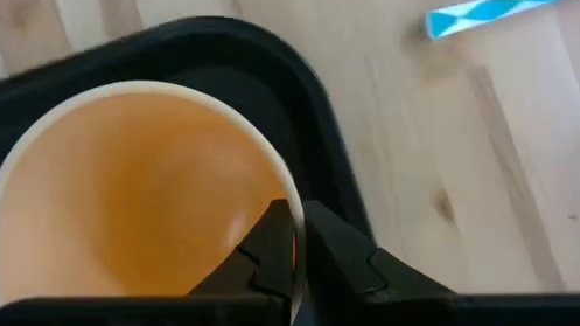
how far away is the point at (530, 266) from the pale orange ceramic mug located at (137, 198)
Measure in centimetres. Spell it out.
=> Twenty-one centimetres
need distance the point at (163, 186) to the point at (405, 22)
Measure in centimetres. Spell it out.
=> Sixteen centimetres
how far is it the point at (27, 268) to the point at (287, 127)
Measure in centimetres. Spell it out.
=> Fourteen centimetres
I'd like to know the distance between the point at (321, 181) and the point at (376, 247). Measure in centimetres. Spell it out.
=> Thirteen centimetres
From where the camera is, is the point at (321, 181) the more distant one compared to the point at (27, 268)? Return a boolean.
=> True
